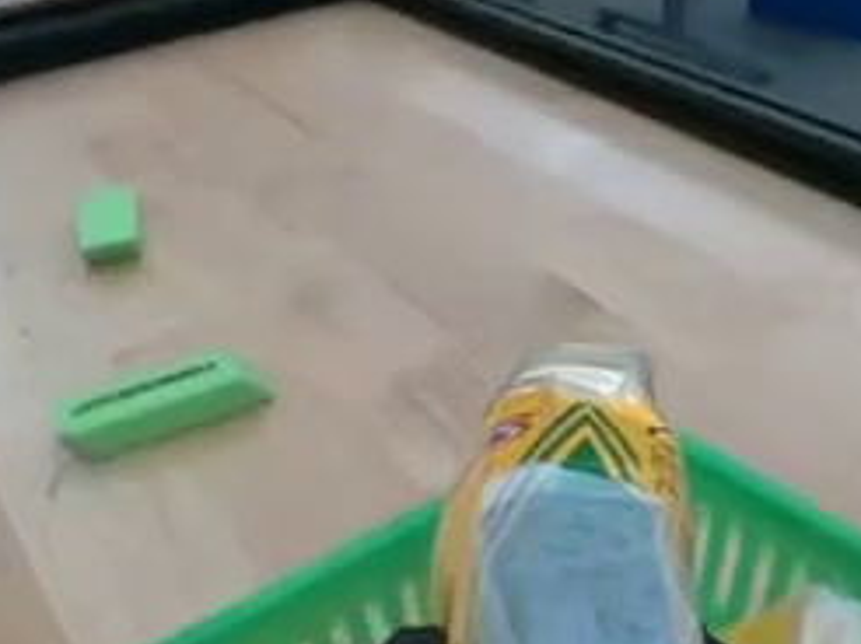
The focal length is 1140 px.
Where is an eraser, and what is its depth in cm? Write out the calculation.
Location: (197, 393)
Opposite edges: (60, 436), (252, 372)
Span in the image = √((252 - 60)² + (436 - 372)²) = 202 px
Actual span ≈ 5.5 cm
Depth = focal length × actual span / span in the image = 1140 × 5.5 / 202 = 31.0 cm
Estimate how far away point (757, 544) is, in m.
0.189
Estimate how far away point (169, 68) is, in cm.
58.0
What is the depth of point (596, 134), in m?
0.469
